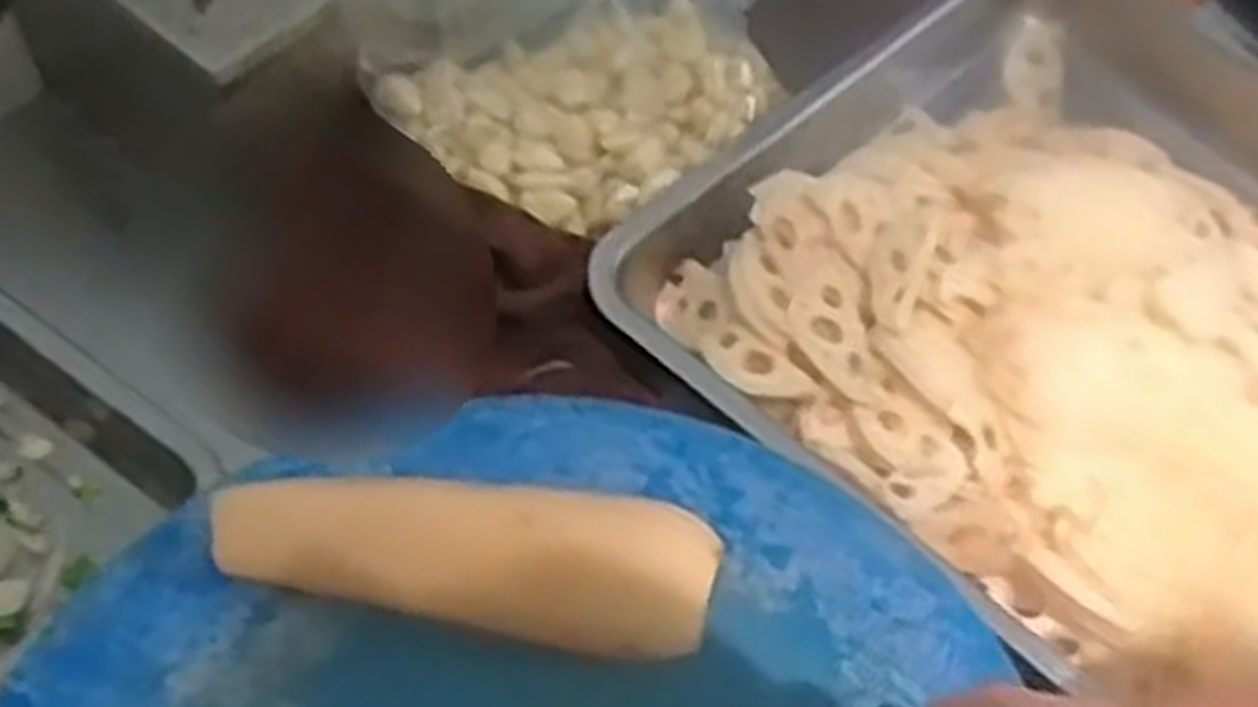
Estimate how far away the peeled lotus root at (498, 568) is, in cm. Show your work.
Opposite edges: (211, 533), (715, 588)
Real size ≈ 20.2 cm
Apparent size = √((715 - 211)² + (588 - 533)²) = 507 px
Focal length ≈ 1440 px
Depth = focal length · real size / apparent size = 1440 · 20.2 / 507 = 57.4 cm
